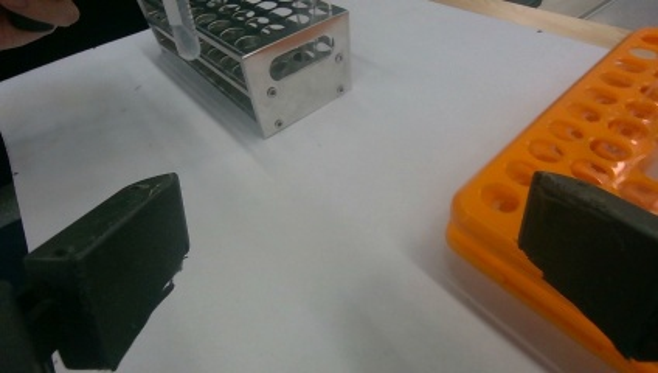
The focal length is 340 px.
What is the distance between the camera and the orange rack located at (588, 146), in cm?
17.9 cm.
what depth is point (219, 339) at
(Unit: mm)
179 mm.
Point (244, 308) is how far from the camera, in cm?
19.0 cm.
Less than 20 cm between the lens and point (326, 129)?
No.
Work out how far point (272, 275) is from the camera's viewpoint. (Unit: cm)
20.2 cm.
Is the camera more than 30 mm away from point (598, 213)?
Yes.
